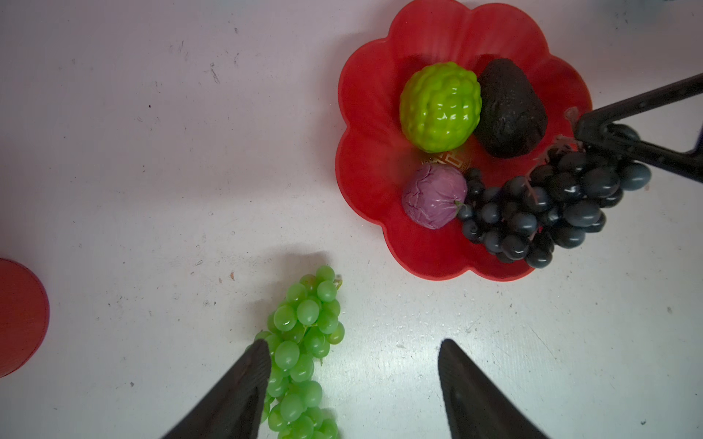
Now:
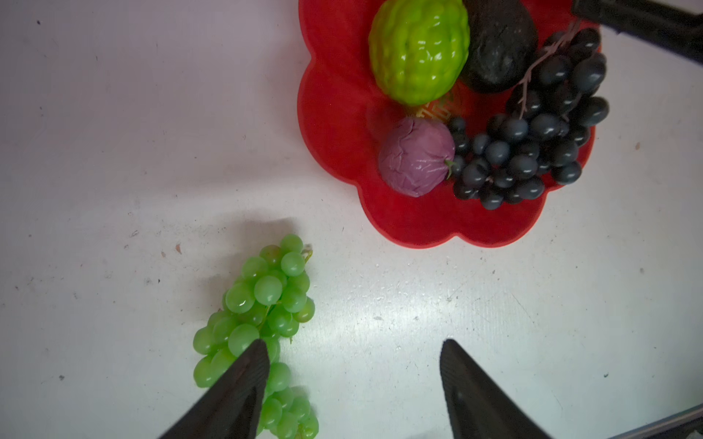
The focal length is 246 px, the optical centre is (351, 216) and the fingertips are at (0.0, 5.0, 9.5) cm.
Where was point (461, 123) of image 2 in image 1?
[477, 174]
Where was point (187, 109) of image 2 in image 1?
[246, 164]
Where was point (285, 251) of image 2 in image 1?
[320, 279]
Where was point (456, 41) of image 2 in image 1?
[468, 107]
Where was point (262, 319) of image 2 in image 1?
[300, 338]
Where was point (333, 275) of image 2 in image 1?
[360, 303]
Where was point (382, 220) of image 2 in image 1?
[402, 254]
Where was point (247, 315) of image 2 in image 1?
[290, 334]
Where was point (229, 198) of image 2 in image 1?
[274, 234]
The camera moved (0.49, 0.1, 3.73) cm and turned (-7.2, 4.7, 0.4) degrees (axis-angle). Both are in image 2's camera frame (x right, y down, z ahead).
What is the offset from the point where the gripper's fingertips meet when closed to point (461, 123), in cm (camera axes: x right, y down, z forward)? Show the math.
In image 1: (477, 174)
Lens distortion: small, but non-square pixels can throw off triangulation
Depth ≈ 22.3 cm
Right of the camera ≈ 9.9 cm
Down from the camera ≈ -7.8 cm
Offset = (right, down, depth) - fingertips = (9.9, -7.8, 22.3) - (0.0, 5.0, 9.5) = (9.9, -12.8, 12.8) cm
Is that point where the fingertips would close? no
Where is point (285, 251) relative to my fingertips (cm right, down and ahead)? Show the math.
In image 1: (320, 279)
Lens distortion: small
Corrected for the turn = (320, 279) rotated by (7.2, -4.7, -0.4) degrees = (301, 248)
Shift in x = 301 - 285 = 16 px
Pixels from centre = 301 - 351 = -50 px
Depth = (focal length · move right - pixels from centre · move ahead) / shift = (246 · 0.49 - (-50) · 3.73) / 16 = (120.54 - (-186.5)) / 16 = 307.04 / 16 = 19.2 cm
Right of the camera = (x - centre x) · depth / focal length = (285 - 351) · 19.2 / 246 = -5.2 cm
Down from the camera = (y - centre y) · depth / focal length = (251 - 216) · 19.2 / 246 = 2.7 cm
Offset = (right, down, depth) - fingertips = (-5.2, 2.7, 19.2) - (0.0, 5.0, 9.5) = (-5.2, -2.3, 9.7) cm
Is that point where the fingertips would close? no
